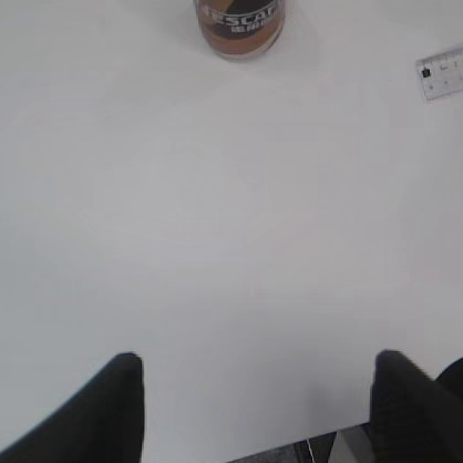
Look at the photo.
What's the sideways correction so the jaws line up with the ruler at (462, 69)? The off-center distance of the ruler at (462, 69) from the gripper centerline is 142 mm to the right.
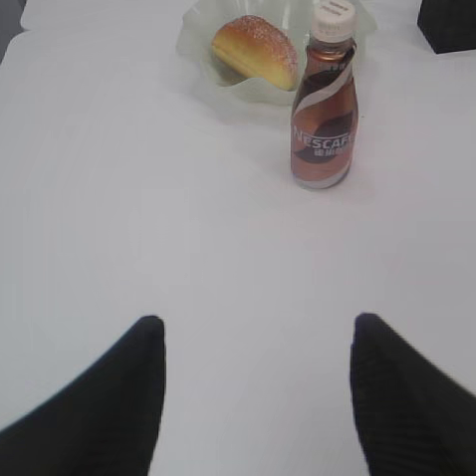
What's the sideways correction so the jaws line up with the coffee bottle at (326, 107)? The off-center distance of the coffee bottle at (326, 107) from the gripper centerline is 58 mm to the right.
